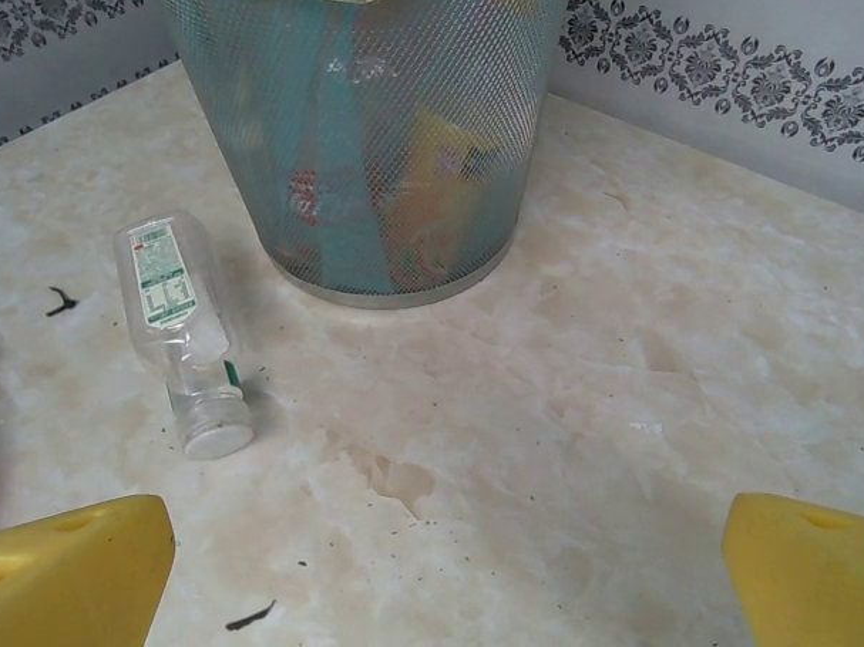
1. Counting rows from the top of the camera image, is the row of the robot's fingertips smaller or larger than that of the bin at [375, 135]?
Larger.
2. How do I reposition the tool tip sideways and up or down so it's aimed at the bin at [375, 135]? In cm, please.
3.6 centimetres left, 2.9 centimetres up.
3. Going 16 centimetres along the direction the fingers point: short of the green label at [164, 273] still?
Yes.
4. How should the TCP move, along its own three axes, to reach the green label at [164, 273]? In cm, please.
17.5 centimetres left, 5.7 centimetres down, 25.4 centimetres forward.
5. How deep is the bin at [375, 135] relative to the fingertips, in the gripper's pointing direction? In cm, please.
22.6 centimetres.
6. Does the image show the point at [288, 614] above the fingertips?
No.
